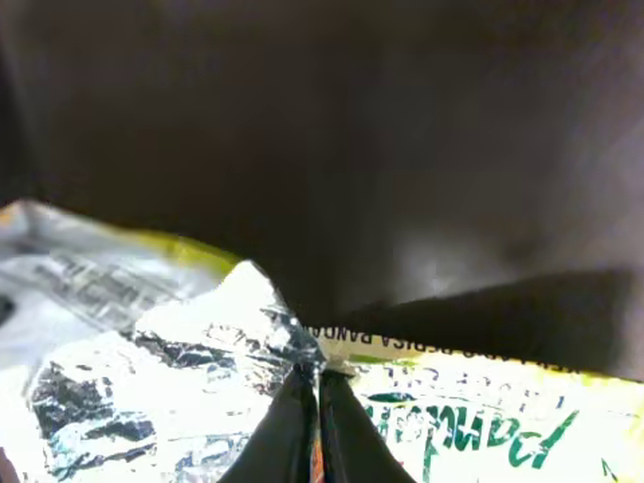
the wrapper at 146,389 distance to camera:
0.087m.
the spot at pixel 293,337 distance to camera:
0.085m.
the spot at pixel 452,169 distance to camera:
0.078m.
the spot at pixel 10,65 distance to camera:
0.071m.
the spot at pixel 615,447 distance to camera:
0.095m.
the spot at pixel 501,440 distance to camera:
0.094m.
